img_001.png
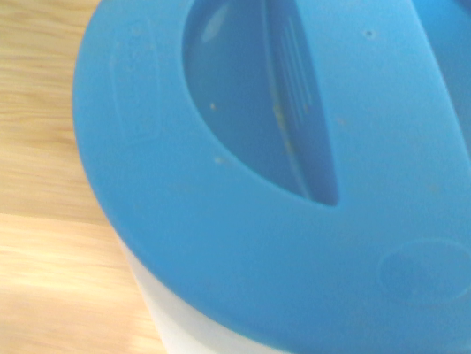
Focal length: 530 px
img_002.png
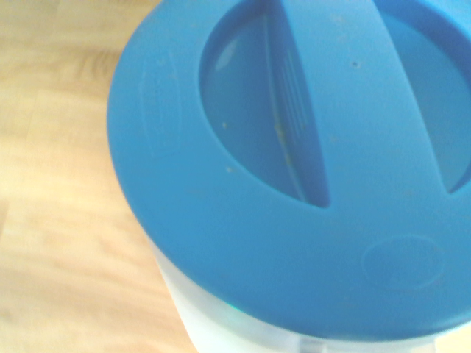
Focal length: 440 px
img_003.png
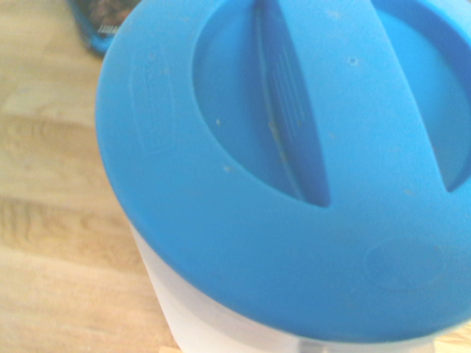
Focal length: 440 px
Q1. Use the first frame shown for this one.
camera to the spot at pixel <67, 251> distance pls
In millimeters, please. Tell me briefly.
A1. 405 mm, roughly.

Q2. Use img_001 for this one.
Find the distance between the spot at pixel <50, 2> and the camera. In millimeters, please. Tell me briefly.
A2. 452 mm.

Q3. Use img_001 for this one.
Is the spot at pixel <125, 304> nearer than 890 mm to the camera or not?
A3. yep

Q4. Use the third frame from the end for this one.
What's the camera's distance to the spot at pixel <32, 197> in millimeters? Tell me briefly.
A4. Around 419 mm.

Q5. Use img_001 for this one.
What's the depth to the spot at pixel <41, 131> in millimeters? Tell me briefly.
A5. Around 425 mm.

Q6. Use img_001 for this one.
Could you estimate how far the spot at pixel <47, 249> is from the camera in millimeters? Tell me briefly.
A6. About 405 mm from the camera.

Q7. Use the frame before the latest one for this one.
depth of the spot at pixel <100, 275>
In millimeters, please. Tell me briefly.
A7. 387 mm from the camera.

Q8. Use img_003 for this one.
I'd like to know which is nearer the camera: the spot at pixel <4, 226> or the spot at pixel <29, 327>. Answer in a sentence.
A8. I'd say the spot at pixel <29, 327>.

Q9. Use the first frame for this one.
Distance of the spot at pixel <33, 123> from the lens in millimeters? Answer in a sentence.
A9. It's about 426 mm away.

